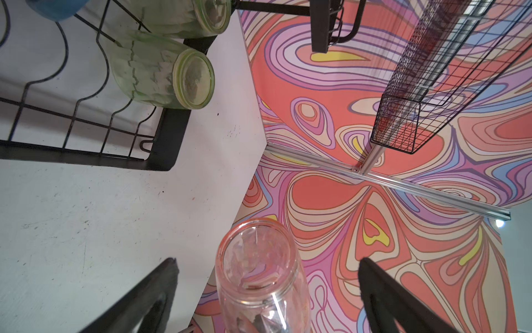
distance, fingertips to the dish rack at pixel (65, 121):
251 millimetres
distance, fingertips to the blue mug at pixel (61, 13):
219 millimetres
